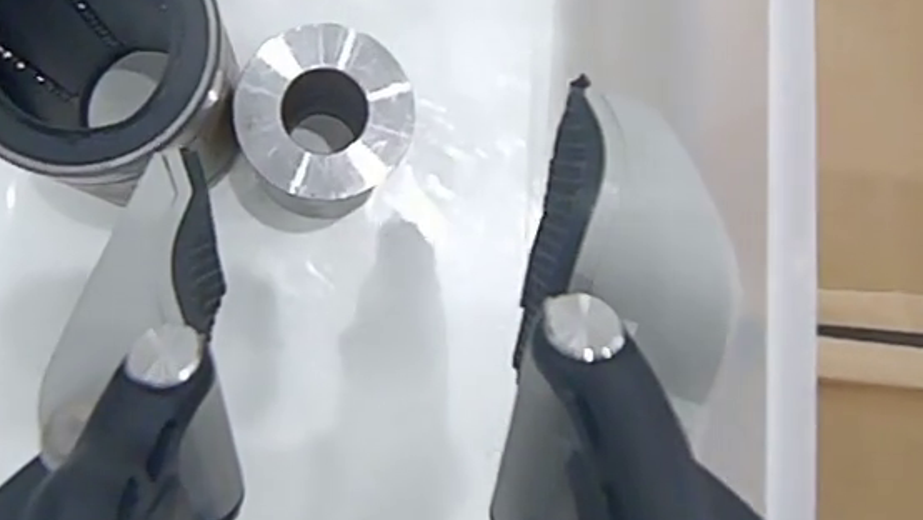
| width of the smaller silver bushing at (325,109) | 3.9 centimetres. |
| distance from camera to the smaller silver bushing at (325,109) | 18.5 centimetres. |
